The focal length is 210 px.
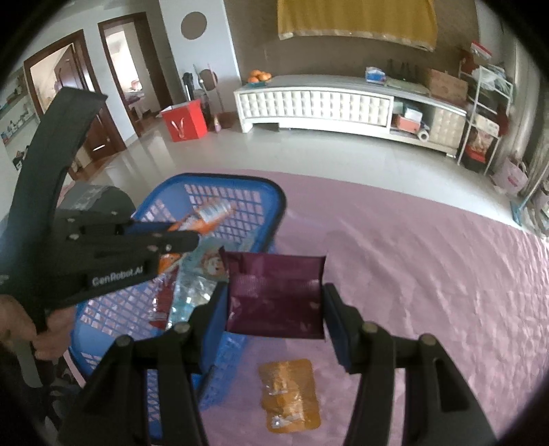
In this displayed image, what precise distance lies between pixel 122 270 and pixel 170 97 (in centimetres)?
355.3

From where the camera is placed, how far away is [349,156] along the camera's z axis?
1.186 metres

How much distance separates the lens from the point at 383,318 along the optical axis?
0.222m

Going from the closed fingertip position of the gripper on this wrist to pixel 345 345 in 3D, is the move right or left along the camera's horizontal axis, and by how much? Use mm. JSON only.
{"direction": "right", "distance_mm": 26}

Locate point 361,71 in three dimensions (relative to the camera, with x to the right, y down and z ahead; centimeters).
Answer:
(64.0, -120.5, 113.6)

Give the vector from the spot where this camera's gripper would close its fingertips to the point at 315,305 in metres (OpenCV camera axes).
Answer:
(0.021, 0.005, -0.016)

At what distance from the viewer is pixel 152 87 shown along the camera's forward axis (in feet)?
7.651

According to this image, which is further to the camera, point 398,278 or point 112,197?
point 112,197

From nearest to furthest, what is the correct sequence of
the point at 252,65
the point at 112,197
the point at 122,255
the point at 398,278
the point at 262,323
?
the point at 122,255
the point at 262,323
the point at 398,278
the point at 112,197
the point at 252,65

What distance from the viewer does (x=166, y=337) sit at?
0.065 m

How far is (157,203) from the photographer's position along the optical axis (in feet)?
0.795

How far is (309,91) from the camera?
3.781 ft

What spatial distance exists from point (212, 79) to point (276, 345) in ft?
6.688

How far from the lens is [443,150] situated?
1078 millimetres

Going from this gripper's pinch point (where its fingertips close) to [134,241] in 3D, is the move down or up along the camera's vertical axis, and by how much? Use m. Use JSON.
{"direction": "up", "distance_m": 0.031}

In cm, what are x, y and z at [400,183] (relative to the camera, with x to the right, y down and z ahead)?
(69.2, -27.1, 99.8)

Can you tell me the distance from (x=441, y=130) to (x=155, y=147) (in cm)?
255.9

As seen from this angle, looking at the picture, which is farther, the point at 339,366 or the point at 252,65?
the point at 252,65

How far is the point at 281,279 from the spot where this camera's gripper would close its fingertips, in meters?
0.012

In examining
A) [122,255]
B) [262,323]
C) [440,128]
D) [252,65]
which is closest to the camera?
[122,255]

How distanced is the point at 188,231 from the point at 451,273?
1.147ft

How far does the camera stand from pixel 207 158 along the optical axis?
1411 mm

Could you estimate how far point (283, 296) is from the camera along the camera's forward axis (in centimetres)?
11.6

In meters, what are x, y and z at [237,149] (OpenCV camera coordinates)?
(-0.279, -0.599, 1.418)

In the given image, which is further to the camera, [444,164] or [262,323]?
[444,164]

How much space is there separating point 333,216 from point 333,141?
1.192 meters

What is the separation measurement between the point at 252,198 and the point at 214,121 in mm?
1780
